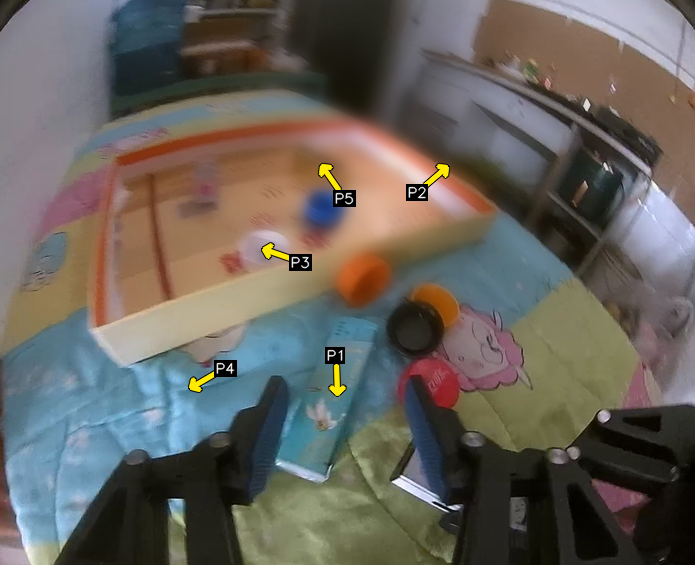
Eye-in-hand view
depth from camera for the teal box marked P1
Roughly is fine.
About 12 centimetres
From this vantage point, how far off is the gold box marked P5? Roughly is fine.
About 25 centimetres
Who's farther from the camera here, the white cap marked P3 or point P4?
The white cap marked P3
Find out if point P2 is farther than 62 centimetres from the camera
Yes
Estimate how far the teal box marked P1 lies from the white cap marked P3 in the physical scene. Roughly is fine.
About 10 centimetres
